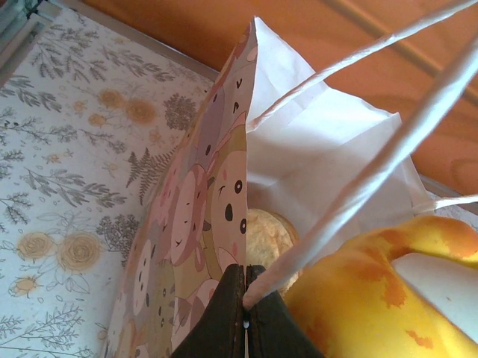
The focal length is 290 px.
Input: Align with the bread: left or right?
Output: right
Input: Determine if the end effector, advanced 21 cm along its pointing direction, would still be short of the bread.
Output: Nope.
